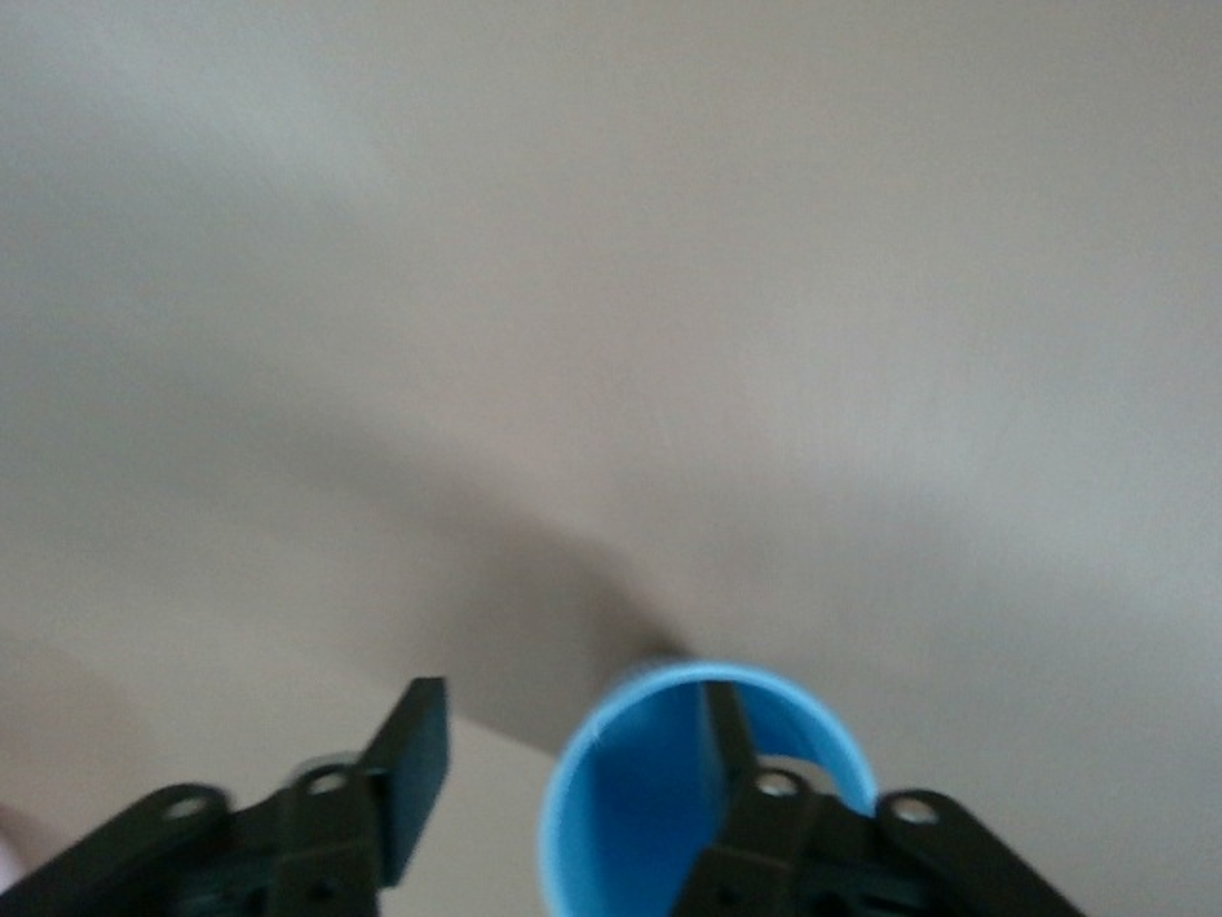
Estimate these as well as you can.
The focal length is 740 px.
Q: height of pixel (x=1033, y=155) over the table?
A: approx. 0.000 m
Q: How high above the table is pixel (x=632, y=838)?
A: approx. 0.044 m
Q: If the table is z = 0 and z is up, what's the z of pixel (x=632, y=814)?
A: approx. 0.036 m
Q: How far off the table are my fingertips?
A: approx. 0.107 m
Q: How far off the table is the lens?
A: approx. 0.256 m
